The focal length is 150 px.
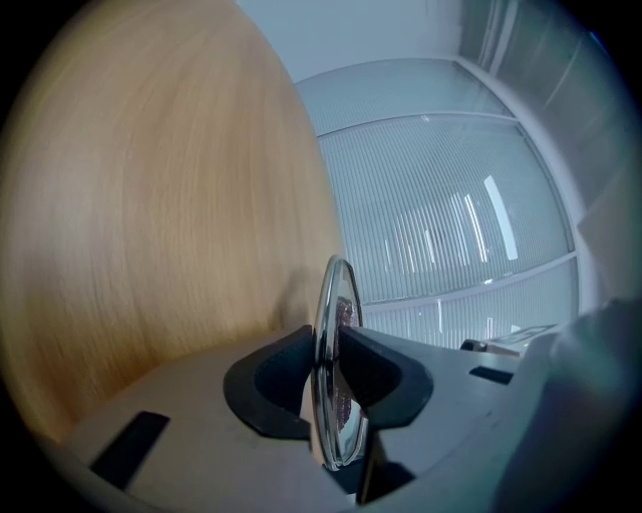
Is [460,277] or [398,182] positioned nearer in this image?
[460,277]

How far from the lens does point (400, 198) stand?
664 mm

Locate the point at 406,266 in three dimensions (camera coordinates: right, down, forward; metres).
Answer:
(0.380, 0.048, 0.633)

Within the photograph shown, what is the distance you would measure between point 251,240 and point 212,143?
90mm

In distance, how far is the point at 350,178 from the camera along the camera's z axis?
75.0 cm

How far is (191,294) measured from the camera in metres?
0.070

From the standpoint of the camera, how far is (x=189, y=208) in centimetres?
7.4

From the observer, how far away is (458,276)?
0.549 metres

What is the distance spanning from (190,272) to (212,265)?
17mm

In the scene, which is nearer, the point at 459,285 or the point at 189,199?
the point at 189,199

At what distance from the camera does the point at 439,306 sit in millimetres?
561

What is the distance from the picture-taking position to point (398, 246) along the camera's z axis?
0.651 meters

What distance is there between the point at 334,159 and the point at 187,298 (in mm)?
935

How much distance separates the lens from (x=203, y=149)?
0.082 m

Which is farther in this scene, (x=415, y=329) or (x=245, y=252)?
(x=415, y=329)

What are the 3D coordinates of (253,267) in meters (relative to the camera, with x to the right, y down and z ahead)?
(-0.061, 0.010, 0.127)

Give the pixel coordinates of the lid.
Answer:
[333,329]

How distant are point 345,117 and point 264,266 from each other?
3.784 ft
